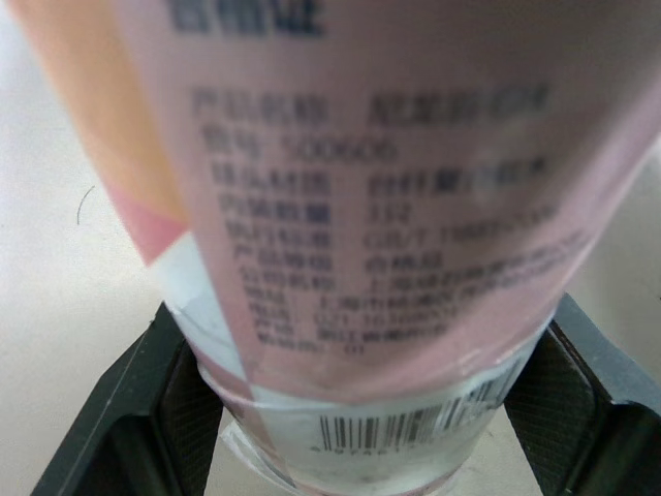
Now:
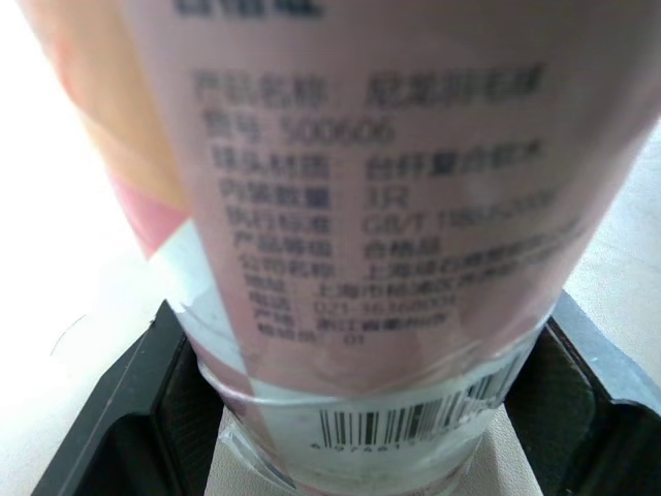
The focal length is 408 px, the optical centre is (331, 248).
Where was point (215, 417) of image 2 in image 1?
on the gripper
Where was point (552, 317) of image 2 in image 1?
on the gripper
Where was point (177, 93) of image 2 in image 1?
moved
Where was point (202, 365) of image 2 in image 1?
on the gripper
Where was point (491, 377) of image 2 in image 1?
on the gripper
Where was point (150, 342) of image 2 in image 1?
on the gripper
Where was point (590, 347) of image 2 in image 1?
on the gripper
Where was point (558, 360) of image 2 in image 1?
on the gripper
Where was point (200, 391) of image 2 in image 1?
on the gripper
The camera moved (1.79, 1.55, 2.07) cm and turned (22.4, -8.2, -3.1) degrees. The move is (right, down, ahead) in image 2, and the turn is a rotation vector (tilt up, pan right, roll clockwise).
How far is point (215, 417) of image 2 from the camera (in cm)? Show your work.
Same point in image 1: it moves with the camera, so can't triangulate
Estimated depth ≈ 7.2 cm
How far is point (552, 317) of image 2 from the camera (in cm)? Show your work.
Same point in image 1: it moves with the camera, so can't triangulate
Estimated depth ≈ 6.5 cm
